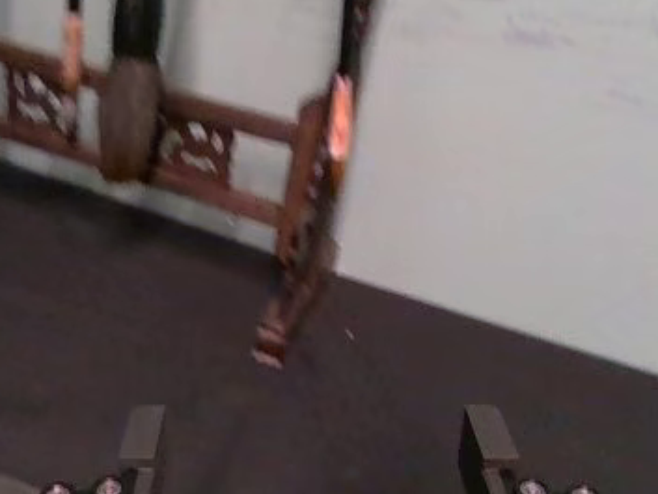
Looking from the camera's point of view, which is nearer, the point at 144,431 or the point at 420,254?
the point at 144,431

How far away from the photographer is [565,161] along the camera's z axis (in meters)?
0.374

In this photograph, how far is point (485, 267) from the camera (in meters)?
0.414

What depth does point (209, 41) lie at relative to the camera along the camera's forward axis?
1.342ft

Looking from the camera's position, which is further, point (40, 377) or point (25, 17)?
point (25, 17)

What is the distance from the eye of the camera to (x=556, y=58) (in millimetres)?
354

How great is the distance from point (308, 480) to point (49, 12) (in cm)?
32.5

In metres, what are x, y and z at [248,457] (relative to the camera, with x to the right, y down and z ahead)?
(-0.034, 0.087, 0.309)

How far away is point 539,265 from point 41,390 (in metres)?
0.258

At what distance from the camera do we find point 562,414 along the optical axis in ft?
1.203

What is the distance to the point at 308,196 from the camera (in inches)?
13.86

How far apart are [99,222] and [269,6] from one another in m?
0.169

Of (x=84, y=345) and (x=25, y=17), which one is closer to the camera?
(x=84, y=345)

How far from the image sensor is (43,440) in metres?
0.296

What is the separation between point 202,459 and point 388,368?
0.113 metres

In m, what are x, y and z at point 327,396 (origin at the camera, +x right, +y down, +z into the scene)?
(-0.001, 0.069, 0.350)

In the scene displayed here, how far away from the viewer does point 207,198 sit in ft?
1.262

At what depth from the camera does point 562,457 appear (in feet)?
1.120

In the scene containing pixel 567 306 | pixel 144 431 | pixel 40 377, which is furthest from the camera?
pixel 567 306

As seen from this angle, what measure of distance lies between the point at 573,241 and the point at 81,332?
255 millimetres

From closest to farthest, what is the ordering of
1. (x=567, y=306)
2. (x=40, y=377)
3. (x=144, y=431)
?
(x=144, y=431)
(x=40, y=377)
(x=567, y=306)

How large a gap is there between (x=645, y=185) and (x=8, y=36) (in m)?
0.391

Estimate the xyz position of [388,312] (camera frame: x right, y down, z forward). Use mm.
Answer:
(33, 36, 419)
